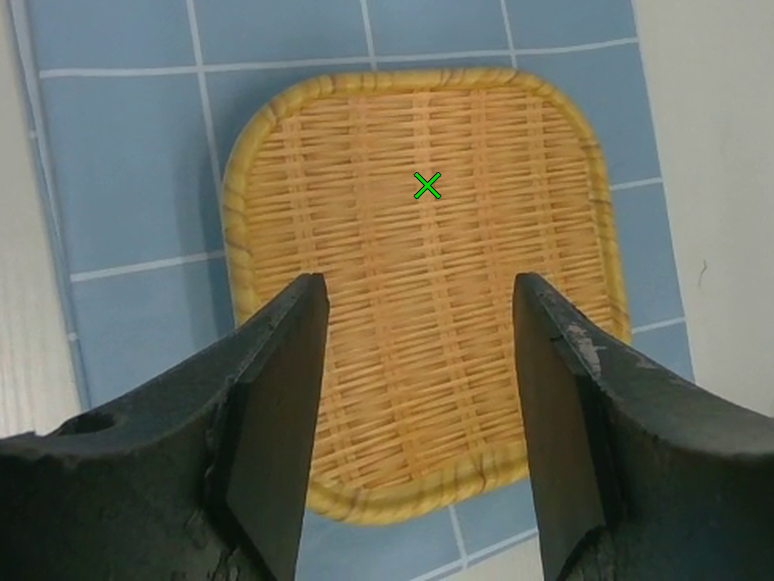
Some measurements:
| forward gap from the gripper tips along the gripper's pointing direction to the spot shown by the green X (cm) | 13.8 |
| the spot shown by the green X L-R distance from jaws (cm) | right 0.3 |
